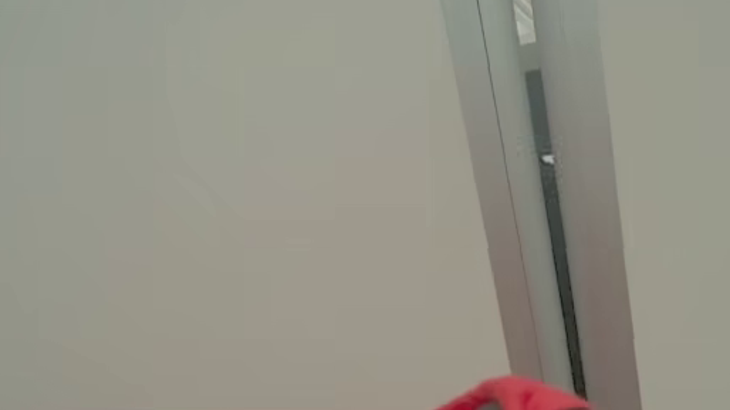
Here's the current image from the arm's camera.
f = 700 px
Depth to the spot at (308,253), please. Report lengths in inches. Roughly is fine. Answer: Somewhere near 16 inches.
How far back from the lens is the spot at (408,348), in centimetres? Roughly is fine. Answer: That's 40 centimetres.
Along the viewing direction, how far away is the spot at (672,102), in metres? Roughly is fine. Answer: Maybe 0.33 metres.
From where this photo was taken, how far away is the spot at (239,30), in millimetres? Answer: Depth: 395 millimetres.
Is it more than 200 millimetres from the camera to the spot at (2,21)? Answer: yes
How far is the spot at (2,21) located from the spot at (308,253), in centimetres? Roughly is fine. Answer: Just about 20 centimetres.
